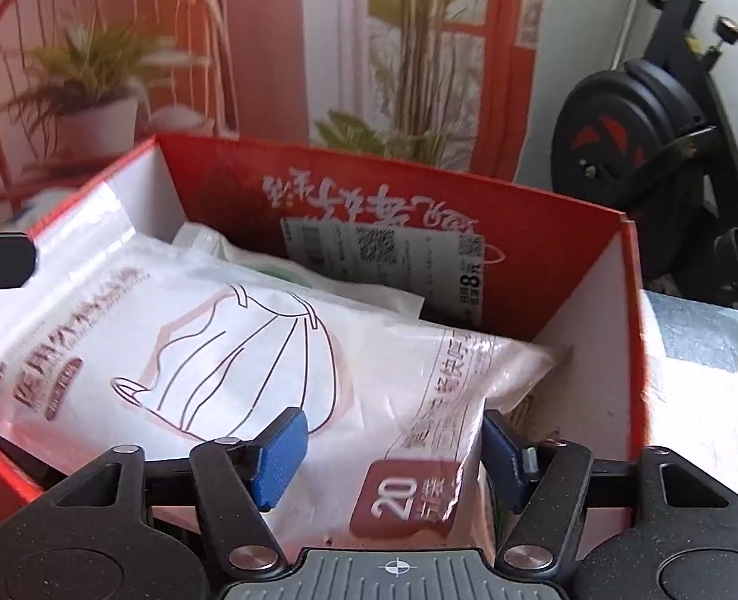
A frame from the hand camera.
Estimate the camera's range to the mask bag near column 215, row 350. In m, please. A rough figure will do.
0.18
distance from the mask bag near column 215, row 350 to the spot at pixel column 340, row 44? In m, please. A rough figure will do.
0.58
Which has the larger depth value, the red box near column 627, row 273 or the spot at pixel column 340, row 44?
spot at pixel column 340, row 44
